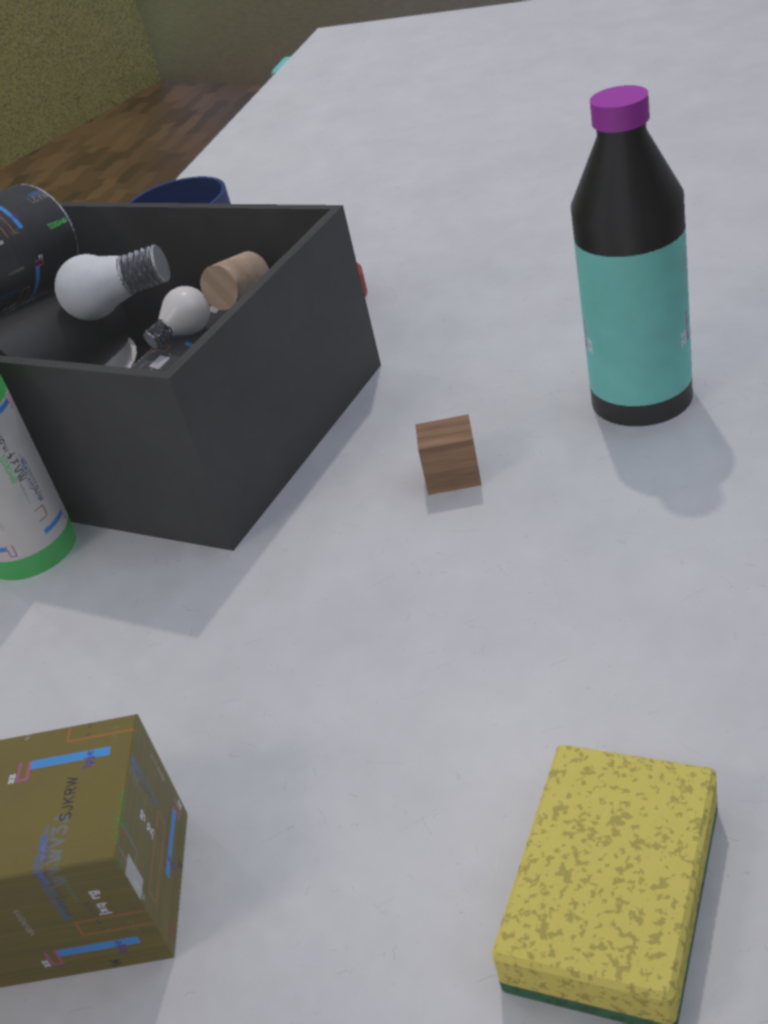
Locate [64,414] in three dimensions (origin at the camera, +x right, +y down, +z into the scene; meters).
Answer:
(-0.183, -0.056, 0.656)

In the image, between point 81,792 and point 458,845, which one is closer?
point 81,792

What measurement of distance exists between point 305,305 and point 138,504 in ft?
0.52

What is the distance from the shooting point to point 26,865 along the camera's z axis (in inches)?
16.90

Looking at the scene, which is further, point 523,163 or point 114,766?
point 523,163

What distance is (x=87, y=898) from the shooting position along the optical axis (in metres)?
0.44

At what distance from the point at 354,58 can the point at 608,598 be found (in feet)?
3.25

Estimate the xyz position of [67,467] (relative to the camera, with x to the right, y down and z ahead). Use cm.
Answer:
(-19.0, -2.7, 68.9)

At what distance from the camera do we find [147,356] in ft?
2.43

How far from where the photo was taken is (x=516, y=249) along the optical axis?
2.932ft

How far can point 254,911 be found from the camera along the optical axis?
476 millimetres

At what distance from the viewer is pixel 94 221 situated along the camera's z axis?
823mm

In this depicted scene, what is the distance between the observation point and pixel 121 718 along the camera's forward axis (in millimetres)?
479

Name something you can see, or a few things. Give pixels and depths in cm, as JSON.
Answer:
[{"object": "block", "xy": [448, 454], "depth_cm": 65.5}, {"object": "sponge", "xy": [610, 886], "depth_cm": 42.4}]

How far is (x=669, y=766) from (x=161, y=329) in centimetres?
43.3

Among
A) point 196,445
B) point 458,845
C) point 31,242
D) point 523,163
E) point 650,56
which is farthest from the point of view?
point 650,56

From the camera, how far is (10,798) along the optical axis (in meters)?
0.46

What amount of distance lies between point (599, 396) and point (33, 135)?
3.79 meters
